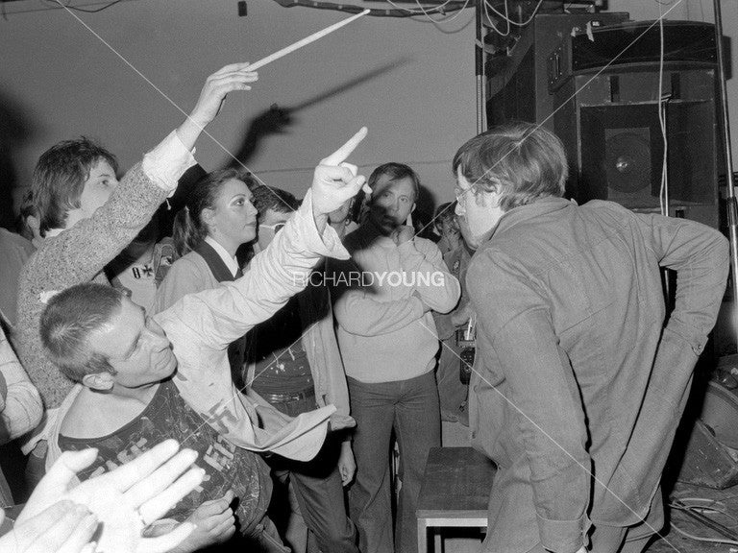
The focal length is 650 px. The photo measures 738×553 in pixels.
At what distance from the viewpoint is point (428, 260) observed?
2477 mm

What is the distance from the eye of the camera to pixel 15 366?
1.20 metres

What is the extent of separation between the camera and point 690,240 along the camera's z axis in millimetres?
1361

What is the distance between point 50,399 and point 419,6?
3.95 m

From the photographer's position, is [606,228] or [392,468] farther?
[392,468]

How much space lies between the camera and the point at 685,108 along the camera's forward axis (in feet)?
7.82

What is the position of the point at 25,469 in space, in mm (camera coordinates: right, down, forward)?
(-842, 474, 1589)

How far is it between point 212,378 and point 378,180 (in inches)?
53.0

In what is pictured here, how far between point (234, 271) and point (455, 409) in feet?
3.94

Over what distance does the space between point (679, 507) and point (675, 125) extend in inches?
53.4

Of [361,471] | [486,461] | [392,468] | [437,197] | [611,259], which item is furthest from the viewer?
[437,197]

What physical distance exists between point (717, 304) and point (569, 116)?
124cm

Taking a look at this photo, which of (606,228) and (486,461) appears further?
(486,461)

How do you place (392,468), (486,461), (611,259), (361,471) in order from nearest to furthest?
1. (611,259)
2. (486,461)
3. (361,471)
4. (392,468)

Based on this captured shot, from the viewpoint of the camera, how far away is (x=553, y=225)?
1.19 m

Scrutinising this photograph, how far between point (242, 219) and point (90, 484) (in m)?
1.53

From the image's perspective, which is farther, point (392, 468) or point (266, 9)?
point (266, 9)

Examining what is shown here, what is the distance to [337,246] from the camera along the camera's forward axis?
3.84 feet

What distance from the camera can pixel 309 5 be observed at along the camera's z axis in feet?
15.6

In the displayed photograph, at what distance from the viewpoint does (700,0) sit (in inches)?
172

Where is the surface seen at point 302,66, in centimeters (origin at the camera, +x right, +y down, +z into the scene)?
(-49, -156, 480)

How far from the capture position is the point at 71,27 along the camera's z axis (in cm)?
507

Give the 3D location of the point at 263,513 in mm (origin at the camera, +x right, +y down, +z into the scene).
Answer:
(-233, 524, 1436)
